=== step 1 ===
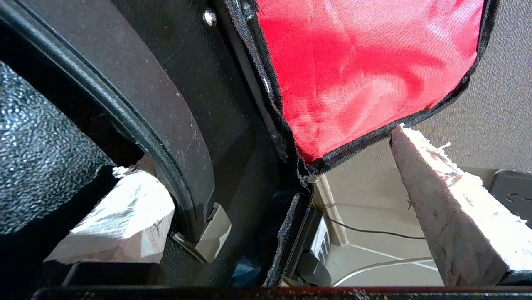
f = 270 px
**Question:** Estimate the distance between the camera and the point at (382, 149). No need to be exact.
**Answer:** 42 cm.

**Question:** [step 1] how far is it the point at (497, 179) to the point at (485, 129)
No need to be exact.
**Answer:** 9 cm.

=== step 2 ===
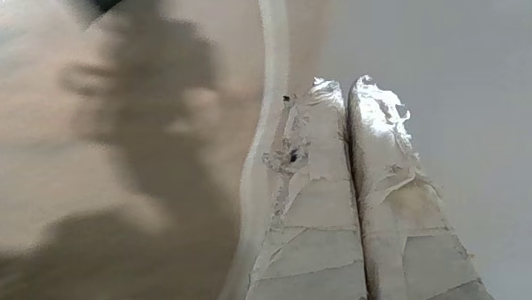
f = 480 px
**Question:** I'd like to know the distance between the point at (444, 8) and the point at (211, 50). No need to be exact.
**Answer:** 29 cm.

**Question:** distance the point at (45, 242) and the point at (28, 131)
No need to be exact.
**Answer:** 15 cm.

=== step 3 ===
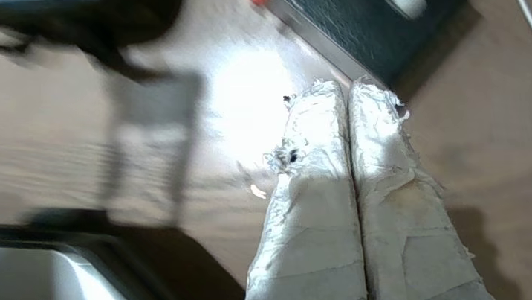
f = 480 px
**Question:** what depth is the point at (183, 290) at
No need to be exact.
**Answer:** 67 cm.

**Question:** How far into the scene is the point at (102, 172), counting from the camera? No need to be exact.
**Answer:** 69 cm.

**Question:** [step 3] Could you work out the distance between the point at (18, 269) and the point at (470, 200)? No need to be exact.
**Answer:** 51 cm.

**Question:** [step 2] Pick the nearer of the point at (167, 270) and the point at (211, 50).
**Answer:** The point at (211, 50).

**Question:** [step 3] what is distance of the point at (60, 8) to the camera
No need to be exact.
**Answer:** 54 cm.

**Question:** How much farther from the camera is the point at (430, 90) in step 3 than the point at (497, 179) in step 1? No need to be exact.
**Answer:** 26 cm.

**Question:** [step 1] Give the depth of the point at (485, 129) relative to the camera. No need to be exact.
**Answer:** 31 cm.

